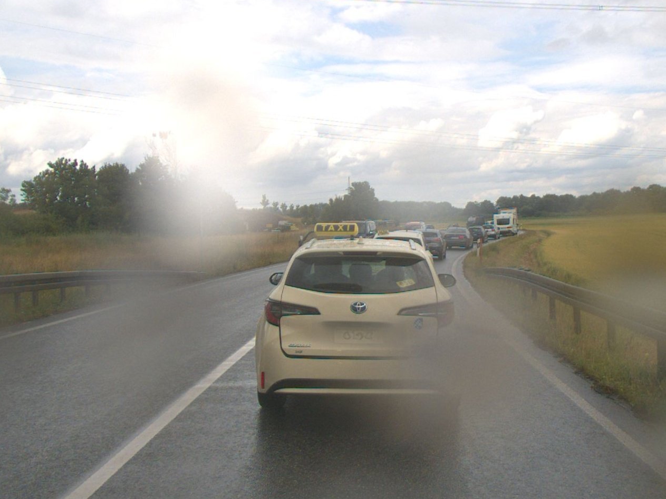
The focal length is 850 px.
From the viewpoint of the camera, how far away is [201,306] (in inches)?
684

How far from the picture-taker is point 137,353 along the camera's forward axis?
11126 mm

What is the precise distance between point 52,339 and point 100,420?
5.73 metres

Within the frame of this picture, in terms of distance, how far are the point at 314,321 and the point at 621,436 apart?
2526 mm

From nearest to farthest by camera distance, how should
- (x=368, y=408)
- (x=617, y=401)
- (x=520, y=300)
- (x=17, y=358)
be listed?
(x=368, y=408) < (x=617, y=401) < (x=17, y=358) < (x=520, y=300)

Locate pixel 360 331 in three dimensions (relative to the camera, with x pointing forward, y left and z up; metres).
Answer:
(6.39, -0.21, -0.58)

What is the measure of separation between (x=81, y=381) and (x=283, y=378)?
10.8ft

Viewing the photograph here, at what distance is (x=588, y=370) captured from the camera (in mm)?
9282

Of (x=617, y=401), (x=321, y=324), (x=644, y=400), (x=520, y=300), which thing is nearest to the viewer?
(x=321, y=324)

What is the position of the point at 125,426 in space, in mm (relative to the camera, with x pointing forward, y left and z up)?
(6724, 1605, -1305)

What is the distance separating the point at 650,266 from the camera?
41700mm

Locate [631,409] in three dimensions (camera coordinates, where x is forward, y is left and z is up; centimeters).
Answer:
(755, -269, -138)

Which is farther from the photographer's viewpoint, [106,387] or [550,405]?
[106,387]

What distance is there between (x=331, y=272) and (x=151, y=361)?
4.01m

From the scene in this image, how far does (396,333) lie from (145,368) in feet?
14.0

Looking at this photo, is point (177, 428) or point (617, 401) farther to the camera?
point (617, 401)

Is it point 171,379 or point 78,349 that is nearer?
point 171,379

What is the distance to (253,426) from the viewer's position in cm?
653

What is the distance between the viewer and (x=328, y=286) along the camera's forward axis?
6.54 metres

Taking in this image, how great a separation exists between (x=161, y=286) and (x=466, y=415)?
17.2m

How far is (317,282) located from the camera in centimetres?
681

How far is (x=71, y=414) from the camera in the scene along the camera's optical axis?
7.41 meters

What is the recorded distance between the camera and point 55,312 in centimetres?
1591
